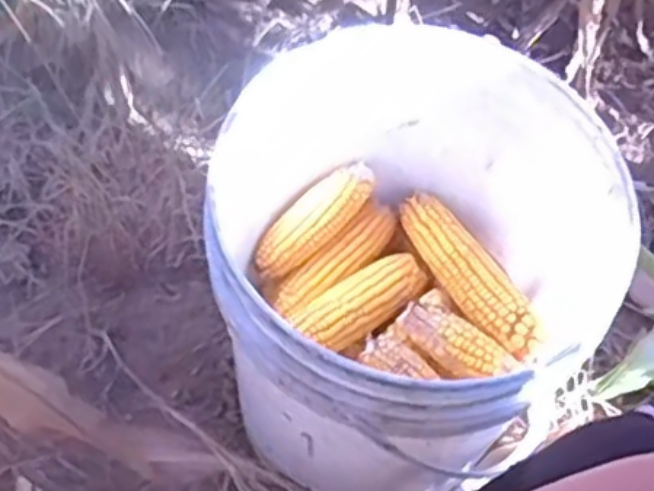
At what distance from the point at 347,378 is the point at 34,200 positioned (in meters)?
0.584

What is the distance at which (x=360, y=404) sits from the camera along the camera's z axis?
541 mm

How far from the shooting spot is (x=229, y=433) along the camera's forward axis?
891 mm

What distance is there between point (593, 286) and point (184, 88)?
2.365 feet

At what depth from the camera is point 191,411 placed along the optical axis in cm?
89.9

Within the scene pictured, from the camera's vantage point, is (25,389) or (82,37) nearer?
(25,389)

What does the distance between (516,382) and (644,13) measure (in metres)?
0.860

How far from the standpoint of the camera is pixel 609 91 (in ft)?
3.957

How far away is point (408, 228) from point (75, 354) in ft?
1.214

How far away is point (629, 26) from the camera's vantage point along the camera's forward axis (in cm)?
122.3

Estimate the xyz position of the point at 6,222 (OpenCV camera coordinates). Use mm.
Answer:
(-364, -27, 984)

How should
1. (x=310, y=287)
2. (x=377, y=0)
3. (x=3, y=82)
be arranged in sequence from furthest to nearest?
1. (x=377, y=0)
2. (x=3, y=82)
3. (x=310, y=287)

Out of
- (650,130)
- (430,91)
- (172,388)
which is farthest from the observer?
(650,130)

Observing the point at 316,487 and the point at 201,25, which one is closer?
the point at 316,487

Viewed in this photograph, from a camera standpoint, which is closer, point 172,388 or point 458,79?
point 458,79

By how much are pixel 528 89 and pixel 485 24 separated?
699 mm

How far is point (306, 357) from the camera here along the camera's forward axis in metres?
0.533

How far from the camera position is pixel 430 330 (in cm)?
70.9

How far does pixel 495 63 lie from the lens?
66.8 centimetres

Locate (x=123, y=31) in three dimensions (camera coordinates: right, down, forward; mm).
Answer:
(-269, -283, 1136)

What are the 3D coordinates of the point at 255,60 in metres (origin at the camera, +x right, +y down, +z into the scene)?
(-0.109, -0.282, 1.306)

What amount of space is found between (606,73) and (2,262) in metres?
0.871

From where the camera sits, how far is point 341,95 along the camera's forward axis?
74.6cm
